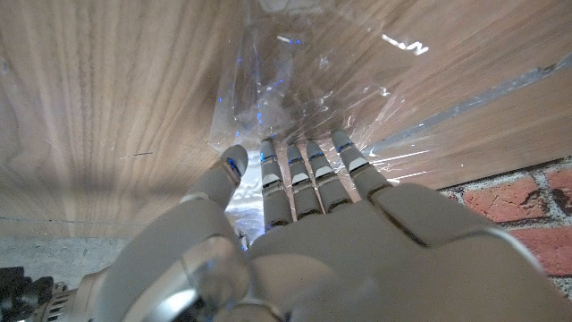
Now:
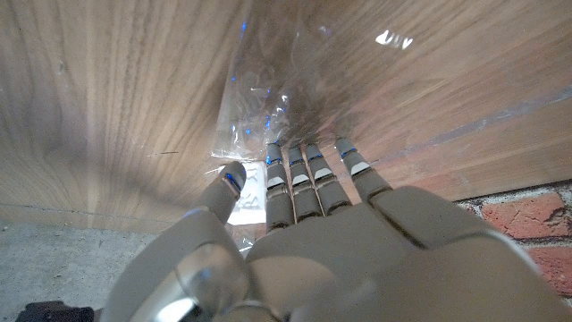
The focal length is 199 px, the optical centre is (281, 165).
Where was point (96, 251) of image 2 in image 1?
[81, 260]
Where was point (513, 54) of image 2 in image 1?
out of view
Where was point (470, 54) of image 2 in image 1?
out of view
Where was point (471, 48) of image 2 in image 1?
out of view
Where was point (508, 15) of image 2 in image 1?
out of view
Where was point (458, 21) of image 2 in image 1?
out of view
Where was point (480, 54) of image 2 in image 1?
out of view
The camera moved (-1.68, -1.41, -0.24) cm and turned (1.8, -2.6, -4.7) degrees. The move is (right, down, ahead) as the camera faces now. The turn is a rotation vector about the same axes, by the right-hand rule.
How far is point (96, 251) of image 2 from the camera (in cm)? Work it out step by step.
Same point in image 1: (81, 260)
Lens distortion: small, but non-square pixels can throw off triangulation
Depth ≈ 56.0 cm
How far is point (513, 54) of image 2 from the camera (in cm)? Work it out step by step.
Same point in image 1: out of view, so can't triangulate
Depth ≈ 8.9 cm
